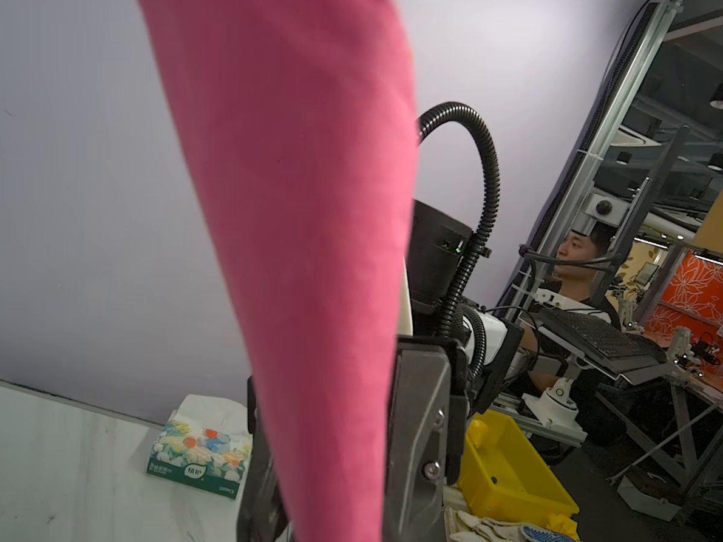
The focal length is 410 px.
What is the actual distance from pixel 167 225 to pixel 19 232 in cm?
22.6

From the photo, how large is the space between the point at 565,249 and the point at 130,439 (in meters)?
0.792

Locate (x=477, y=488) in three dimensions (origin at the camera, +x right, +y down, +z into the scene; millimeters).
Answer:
(221, 393, 785)

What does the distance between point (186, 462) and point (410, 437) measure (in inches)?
22.09

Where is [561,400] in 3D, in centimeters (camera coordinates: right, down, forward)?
(63.1, 38.7, 130.9)

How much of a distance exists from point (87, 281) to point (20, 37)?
332mm

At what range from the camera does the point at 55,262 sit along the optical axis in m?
0.640

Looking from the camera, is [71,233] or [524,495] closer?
[71,233]

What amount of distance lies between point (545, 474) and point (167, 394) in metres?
0.793

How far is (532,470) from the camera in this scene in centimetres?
91.8

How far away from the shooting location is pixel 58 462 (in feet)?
1.789

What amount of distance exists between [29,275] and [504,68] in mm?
813

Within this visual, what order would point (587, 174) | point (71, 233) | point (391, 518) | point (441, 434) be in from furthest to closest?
point (587, 174)
point (71, 233)
point (441, 434)
point (391, 518)

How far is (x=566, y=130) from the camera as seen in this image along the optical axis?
0.694 m

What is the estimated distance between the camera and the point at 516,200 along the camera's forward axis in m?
0.716

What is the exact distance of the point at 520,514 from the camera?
2.513 ft

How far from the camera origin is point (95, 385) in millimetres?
700

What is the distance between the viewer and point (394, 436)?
5.46 inches

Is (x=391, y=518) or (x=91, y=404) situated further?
(x=91, y=404)

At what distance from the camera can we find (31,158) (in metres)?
0.598

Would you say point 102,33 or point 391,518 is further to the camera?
point 102,33

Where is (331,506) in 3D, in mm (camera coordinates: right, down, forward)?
(-5, 34, 61)

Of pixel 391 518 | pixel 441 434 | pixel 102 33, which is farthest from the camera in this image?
pixel 102 33
